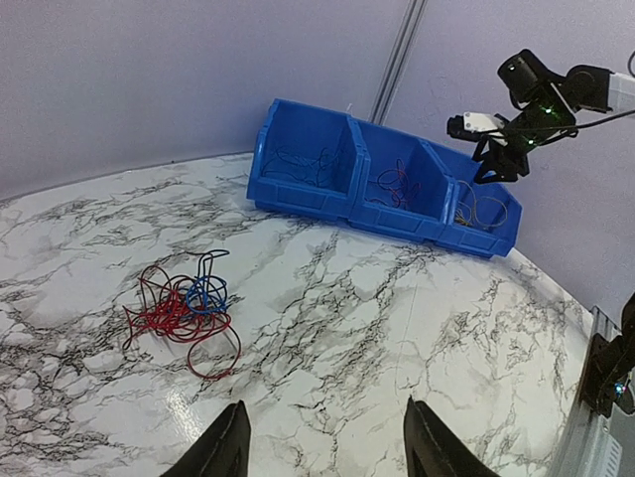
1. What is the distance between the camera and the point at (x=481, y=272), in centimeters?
52.8 centimeters
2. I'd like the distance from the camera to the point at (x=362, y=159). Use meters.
0.465 meters
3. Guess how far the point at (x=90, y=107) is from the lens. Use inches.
15.7 inches
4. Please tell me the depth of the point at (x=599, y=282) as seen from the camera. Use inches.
21.5 inches
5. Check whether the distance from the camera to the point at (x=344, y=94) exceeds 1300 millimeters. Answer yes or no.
No
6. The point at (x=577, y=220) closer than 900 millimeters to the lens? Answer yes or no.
Yes
